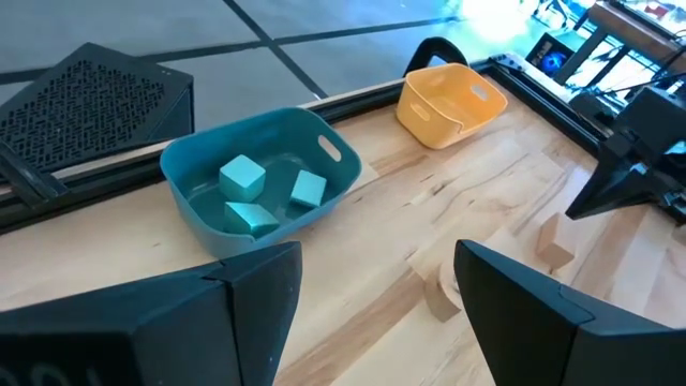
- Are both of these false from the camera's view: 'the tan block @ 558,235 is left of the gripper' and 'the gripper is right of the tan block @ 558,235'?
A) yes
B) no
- A) yes
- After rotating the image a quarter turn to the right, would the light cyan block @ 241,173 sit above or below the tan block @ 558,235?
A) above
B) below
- A) above
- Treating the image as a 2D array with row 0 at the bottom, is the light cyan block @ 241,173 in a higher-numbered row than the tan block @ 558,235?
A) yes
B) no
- A) yes
